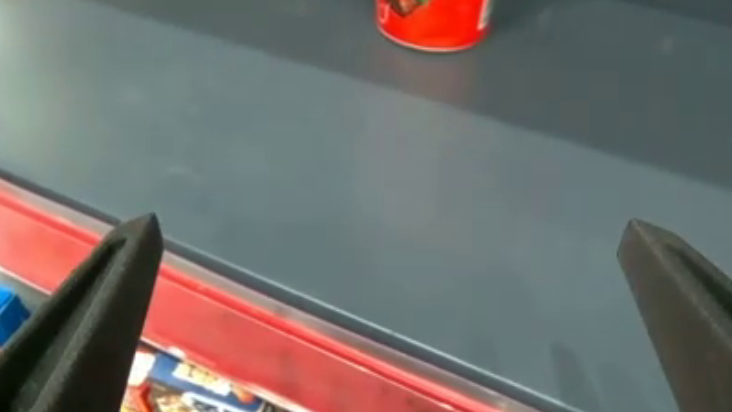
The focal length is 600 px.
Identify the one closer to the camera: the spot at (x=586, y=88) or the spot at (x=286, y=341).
the spot at (x=286, y=341)
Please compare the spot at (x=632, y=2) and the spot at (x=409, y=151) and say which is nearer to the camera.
the spot at (x=409, y=151)
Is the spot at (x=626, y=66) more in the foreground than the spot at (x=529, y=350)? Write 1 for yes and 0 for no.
0
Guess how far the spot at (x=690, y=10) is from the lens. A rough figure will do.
37 centimeters
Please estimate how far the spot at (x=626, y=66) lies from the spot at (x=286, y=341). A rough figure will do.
24 centimeters
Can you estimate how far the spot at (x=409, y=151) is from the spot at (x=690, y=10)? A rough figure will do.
22 centimeters
